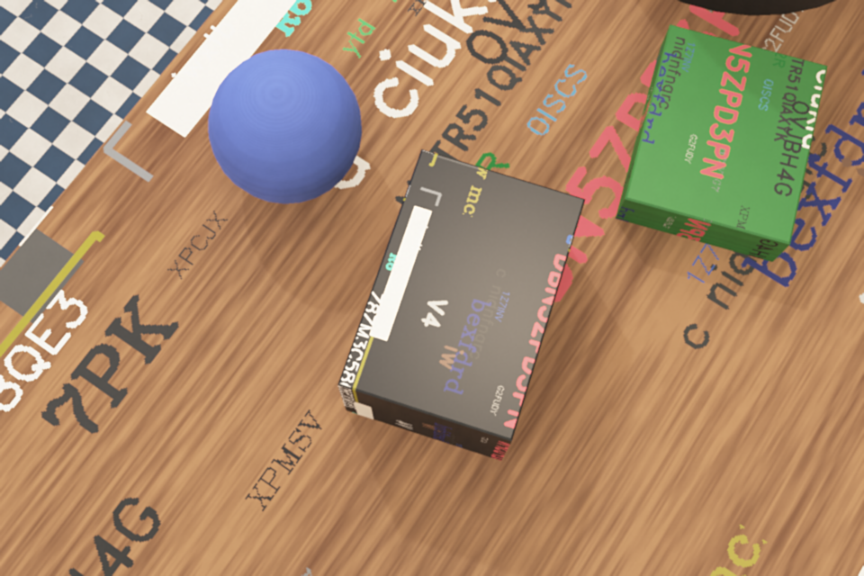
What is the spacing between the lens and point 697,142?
49.6 centimetres

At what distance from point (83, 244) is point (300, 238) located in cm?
9.8

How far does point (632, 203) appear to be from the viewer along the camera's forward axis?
49.1cm

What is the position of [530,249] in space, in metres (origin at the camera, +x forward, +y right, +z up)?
(0.448, 0.040, 0.015)

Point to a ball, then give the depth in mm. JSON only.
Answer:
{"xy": [284, 126], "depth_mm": 454}

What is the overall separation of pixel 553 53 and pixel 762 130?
10.7 centimetres

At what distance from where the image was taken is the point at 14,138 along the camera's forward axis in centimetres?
117.8

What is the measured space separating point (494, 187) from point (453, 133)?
7.7 centimetres

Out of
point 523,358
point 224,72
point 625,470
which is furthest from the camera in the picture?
point 224,72

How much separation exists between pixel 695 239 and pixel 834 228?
66mm

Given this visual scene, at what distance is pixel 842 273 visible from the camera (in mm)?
507

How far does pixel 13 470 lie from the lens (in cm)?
47.6

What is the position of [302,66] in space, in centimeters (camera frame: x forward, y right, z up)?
(46.4, -5.4, 9.3)

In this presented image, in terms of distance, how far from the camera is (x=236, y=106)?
18.05 inches

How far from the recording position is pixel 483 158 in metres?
0.520

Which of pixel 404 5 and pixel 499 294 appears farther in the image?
pixel 404 5

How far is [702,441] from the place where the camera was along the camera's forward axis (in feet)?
1.586

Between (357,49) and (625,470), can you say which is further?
(357,49)
